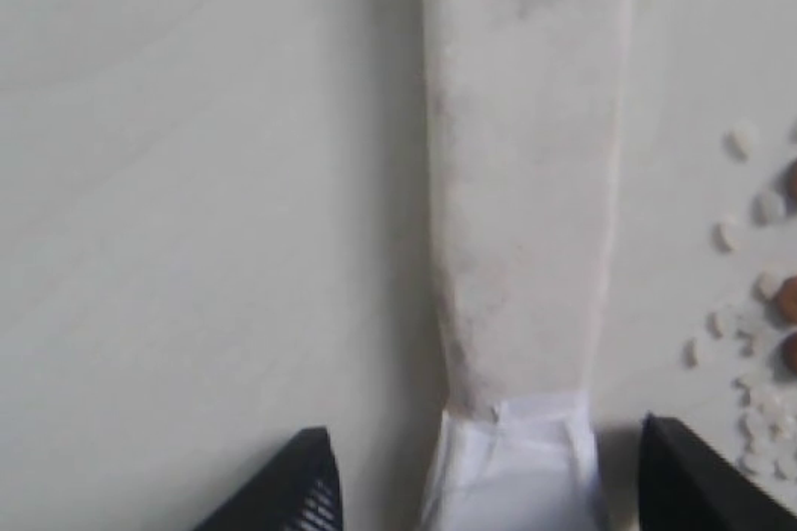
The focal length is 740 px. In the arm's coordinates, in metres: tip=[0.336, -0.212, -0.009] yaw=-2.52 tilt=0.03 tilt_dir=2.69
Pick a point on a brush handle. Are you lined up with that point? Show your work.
Brush handle: at (525, 23)
Going straight down, the gripper lands at: (490, 477)
Error right in the picture ≈ 0.004 m
Error up in the picture ≈ 0.069 m
Picture right, in the arm's axes = (cos(yaw), sin(yaw)) = (cos(-2.52), sin(-2.52)) = (-0.813, -0.582)
Picture up, in the arm's axes = (-sin(yaw), cos(yaw)) = (0.582, -0.813)
Move = error right × picture right + error up × picture up = 0.004 × (-0.813, -0.582) + 0.069 × (0.582, -0.813) = (0.037, -0.058) m
Target = tip + move = (0.336, -0.212) + (0.037, -0.058) = (0.373, -0.270) m
Distance to move = √(0.037² + (-0.058)²) = 0.069 m
Lined up (within 0.02 m)? 0.069 ≥ 0.02, so no
